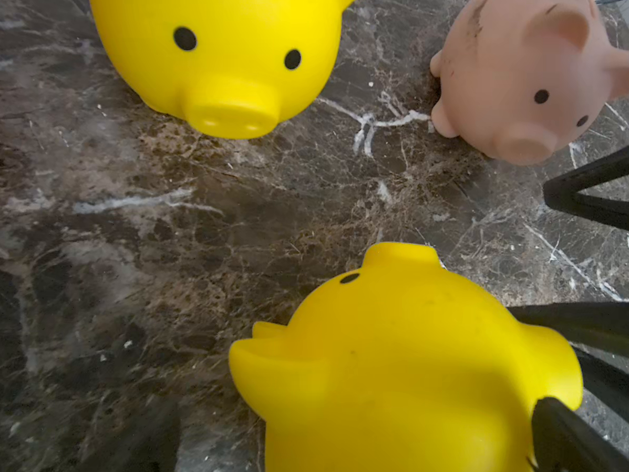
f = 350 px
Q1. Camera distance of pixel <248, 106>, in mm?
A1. About 136 millimeters.

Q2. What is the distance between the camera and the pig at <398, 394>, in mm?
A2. I'd say 85 millimeters.

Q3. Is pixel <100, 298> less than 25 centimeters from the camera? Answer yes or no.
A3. yes

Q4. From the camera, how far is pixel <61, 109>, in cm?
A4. It's about 17.2 centimeters away.

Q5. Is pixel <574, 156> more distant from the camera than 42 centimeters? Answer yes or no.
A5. no

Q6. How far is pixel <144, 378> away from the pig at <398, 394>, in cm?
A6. Roughly 11.7 centimeters.

